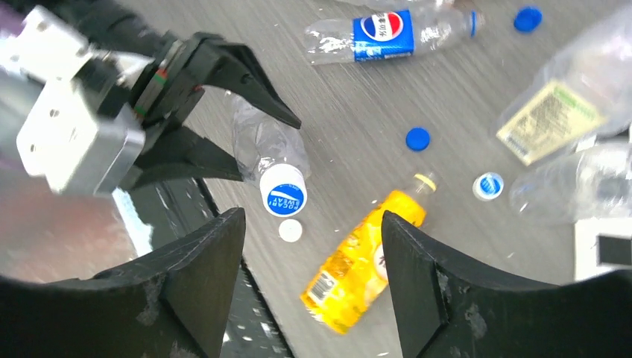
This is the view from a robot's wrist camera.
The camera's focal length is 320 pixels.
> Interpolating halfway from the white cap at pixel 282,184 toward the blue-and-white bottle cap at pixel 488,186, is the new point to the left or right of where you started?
right
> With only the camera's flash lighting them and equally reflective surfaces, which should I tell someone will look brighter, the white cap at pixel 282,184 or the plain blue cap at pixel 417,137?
the white cap
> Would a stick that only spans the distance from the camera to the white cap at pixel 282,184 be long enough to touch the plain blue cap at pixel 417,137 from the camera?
no
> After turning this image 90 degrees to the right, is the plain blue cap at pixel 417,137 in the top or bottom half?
bottom
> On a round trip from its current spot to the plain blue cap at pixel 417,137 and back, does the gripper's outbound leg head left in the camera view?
no
